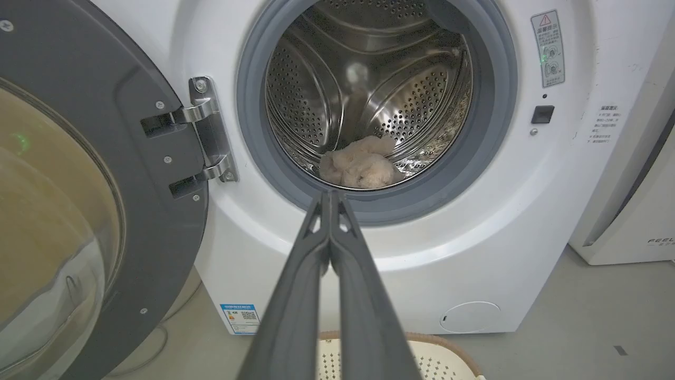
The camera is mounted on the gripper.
Question: In three-dimensional space, how far apart are the surface at (609, 132) and the surface at (218, 90)? Give it in millimeters. Format: JSON
Answer: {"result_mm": 478}

Question: I want to know how far the surface at (503, 252) is from the camera. Give it in millimeters. Format: JSON
Answer: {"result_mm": 397}

Question: depth check: the surface at (184, 328) vs the surface at (218, 90), which is farther
Format: JSON
Answer: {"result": "surface at (184, 328)"}

Question: Am I right that the surface at (98, 156) is closer to the camera than the surface at (456, 236), or not? Format: JSON
Answer: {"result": true}

Question: Is the surface at (609, 132) out past 600 millimetres from the camera? Format: JSON
Answer: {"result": false}

Question: Work out how far the surface at (80, 29) is from the camera's viewpoint. Give it in millimeters. Format: JSON
Answer: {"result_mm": 199}

